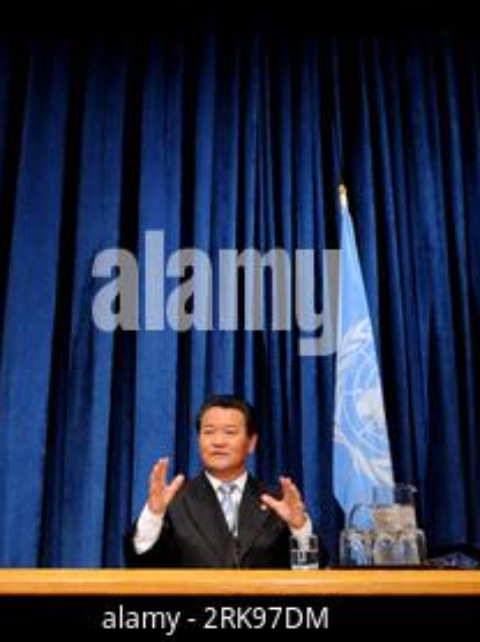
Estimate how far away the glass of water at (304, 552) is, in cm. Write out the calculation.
Endpoints: (308, 536), (308, 570)
Actual size: about 8.2 cm
Size in pixels = 570 - 536 = 34 px
Focal length: about 1080 px
Depth = focal length * actual size / size in pixels = 1080 * 8.2 / 34 = 260.5 cm
